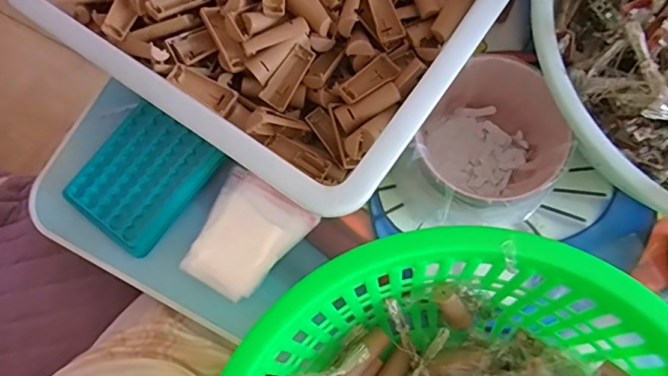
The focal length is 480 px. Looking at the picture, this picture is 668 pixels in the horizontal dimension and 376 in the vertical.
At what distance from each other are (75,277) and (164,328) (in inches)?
5.98

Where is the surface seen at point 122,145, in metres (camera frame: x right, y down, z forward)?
(-0.189, -0.038, 0.432)

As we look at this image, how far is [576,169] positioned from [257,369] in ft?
1.058

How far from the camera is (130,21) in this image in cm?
36.7

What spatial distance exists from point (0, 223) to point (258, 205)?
0.316 metres

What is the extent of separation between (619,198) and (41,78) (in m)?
1.140

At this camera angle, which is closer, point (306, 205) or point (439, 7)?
point (306, 205)

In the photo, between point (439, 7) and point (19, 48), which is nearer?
point (439, 7)

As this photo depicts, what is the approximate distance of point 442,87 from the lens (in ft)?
1.063

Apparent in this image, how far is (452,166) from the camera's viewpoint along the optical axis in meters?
0.423

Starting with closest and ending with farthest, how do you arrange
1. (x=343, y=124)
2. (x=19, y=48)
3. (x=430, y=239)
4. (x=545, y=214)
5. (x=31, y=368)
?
(x=430, y=239) → (x=343, y=124) → (x=545, y=214) → (x=31, y=368) → (x=19, y=48)

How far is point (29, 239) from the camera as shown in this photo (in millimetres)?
517

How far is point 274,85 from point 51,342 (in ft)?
1.144

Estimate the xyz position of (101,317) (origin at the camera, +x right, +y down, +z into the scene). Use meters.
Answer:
(-0.238, 0.132, 0.495)

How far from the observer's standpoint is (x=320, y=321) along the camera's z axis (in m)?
0.330

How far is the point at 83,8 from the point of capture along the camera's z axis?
373 mm

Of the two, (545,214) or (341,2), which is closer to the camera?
(341,2)

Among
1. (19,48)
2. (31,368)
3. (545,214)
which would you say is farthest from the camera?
(19,48)

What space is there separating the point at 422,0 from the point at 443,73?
0.276 ft

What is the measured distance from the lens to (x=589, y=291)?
0.303 m

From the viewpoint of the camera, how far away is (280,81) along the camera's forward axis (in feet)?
1.205

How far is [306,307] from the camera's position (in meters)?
0.300

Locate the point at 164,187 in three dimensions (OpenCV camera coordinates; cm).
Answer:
(-14.8, -0.1, 42.2)
